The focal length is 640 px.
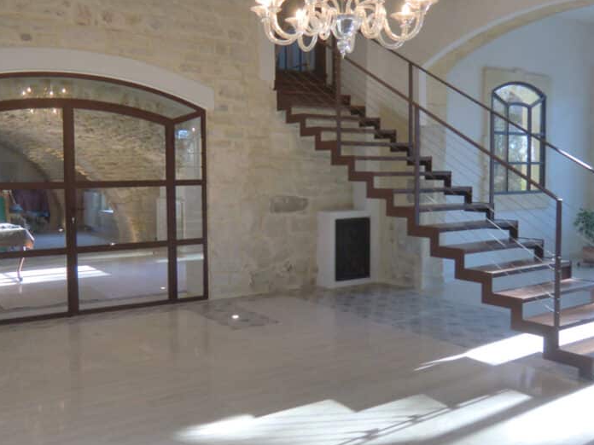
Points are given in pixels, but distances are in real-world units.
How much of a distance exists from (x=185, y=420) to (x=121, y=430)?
347mm

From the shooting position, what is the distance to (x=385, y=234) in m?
7.81

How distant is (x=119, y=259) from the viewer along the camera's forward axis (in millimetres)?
6269

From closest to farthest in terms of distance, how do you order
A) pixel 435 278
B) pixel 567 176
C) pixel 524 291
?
pixel 524 291 → pixel 435 278 → pixel 567 176

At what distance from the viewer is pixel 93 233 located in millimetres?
6065

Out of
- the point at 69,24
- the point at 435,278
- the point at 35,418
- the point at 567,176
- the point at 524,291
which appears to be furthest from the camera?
the point at 567,176

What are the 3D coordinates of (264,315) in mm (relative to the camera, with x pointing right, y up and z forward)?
(-309, -873, 6028)

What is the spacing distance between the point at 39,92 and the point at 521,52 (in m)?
6.27

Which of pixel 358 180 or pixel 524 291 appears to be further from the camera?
pixel 358 180

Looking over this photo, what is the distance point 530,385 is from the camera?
13.6 feet

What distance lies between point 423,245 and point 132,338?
11.6 ft

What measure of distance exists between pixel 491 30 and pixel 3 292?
5.41m

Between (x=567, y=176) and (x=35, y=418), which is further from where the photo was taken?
(x=567, y=176)

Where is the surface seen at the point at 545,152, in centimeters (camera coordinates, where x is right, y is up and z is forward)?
(349, 99, 906)

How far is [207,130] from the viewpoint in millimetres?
6548

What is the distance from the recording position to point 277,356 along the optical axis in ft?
15.6

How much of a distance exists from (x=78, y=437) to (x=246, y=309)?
3007mm

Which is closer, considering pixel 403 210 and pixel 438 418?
pixel 438 418

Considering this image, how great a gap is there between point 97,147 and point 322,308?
2667mm

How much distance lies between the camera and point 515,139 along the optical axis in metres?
8.87

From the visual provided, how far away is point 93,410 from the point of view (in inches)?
147

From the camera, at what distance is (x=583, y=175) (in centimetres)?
980

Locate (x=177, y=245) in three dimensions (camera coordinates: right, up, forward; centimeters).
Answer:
(-122, -23, 657)
